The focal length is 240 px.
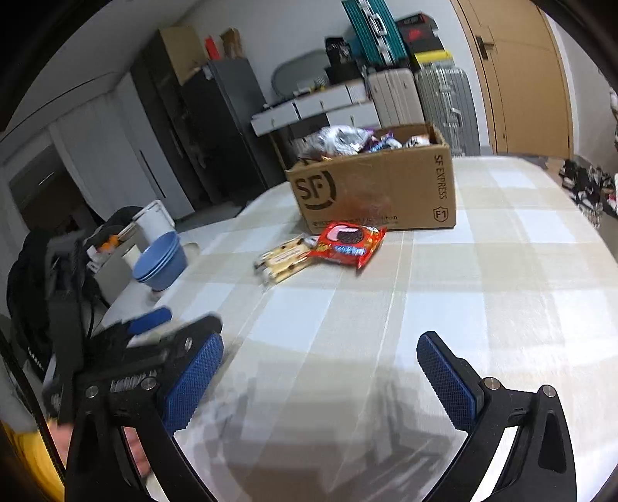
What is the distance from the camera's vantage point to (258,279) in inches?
13.05

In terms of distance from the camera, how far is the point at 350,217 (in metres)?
0.32

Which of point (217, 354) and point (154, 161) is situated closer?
point (217, 354)

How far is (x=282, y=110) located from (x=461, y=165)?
166.1 cm

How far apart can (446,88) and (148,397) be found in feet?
5.88

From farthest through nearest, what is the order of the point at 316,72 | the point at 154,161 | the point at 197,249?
the point at 154,161 > the point at 316,72 > the point at 197,249

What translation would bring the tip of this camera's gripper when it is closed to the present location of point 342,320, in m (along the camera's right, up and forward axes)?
(0.020, -0.014, 0.099)

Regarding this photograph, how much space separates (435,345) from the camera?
0.09m

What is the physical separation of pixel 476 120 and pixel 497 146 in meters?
0.70

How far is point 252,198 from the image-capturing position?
7.727 feet

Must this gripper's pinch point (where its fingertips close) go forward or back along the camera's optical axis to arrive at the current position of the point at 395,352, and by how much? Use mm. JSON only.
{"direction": "forward", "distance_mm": 53}

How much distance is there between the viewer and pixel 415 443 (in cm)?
12.1

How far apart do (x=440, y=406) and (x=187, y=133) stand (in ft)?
9.76

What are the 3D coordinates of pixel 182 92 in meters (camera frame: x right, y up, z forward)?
(-1.391, 1.785, 1.599)

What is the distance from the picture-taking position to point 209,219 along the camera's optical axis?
2454 mm

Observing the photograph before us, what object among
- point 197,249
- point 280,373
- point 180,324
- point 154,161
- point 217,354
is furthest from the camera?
point 154,161

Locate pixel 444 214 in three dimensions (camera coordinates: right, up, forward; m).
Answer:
(0.156, 0.068, 0.263)

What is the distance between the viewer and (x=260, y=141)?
6.491 feet

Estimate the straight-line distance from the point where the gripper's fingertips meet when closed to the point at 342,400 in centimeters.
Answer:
7.9

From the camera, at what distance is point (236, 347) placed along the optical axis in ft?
0.81

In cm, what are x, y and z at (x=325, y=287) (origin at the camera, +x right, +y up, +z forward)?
(0.6, -2.2, 27.1)

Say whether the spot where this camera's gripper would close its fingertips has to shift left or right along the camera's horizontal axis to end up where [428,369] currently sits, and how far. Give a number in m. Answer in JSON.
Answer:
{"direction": "right", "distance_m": 0.049}

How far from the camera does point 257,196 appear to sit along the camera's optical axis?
7.532ft

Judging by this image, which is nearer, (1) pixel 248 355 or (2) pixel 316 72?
(1) pixel 248 355

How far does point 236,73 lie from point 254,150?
852mm

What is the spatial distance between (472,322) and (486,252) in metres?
0.10

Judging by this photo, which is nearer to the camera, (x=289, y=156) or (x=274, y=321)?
(x=274, y=321)
